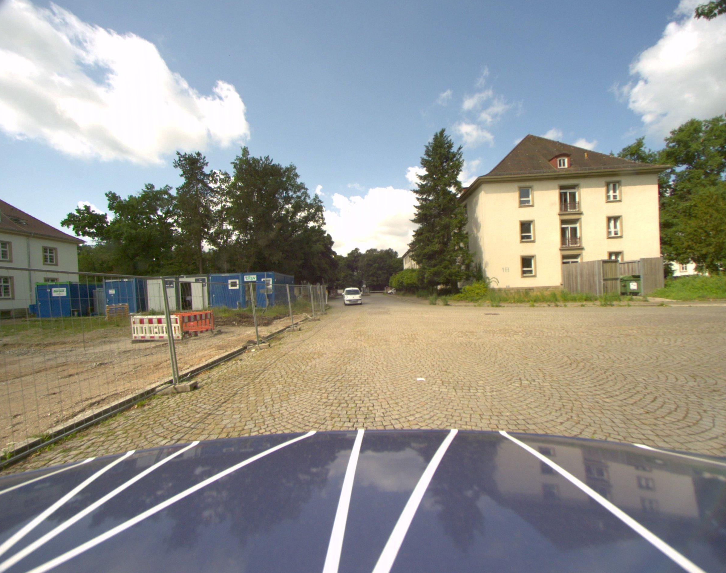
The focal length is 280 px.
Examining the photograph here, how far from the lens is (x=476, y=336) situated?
8.54 metres

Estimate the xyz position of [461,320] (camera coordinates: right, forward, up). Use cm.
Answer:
(440, 1227, -154)

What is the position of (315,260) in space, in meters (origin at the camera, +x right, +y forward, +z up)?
(-9.70, 56.62, 5.18)

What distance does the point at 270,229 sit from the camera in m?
40.8

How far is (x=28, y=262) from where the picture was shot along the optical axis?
30796 mm

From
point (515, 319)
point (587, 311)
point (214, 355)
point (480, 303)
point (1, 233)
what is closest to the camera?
point (214, 355)

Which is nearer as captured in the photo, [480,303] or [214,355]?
[214,355]

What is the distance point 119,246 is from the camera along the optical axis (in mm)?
57505

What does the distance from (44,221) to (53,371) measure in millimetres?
41870

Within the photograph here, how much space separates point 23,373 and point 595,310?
23.1m

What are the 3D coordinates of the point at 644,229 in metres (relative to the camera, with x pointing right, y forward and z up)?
(27.60, 27.25, 5.54)

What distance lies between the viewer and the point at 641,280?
59.8 ft

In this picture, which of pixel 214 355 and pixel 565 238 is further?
pixel 565 238

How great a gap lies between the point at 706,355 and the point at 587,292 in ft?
46.5

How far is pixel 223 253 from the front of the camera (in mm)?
39209

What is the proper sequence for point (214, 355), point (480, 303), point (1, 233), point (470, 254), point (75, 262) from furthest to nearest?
point (75, 262), point (1, 233), point (470, 254), point (480, 303), point (214, 355)

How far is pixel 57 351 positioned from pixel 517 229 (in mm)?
33570

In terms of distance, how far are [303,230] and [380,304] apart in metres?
23.1

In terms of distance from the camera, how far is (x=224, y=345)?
1045cm

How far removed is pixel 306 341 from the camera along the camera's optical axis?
9.68 metres

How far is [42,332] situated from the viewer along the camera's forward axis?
50.2 feet

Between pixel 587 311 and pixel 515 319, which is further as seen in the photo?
pixel 587 311

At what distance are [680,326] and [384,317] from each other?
35.1 feet
